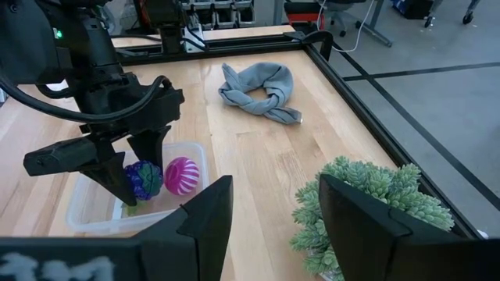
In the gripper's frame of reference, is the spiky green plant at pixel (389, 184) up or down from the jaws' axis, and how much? 6.5 centimeters down.
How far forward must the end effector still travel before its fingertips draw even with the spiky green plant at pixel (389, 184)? Approximately 11.3 centimeters.
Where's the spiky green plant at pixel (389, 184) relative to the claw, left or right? Right.
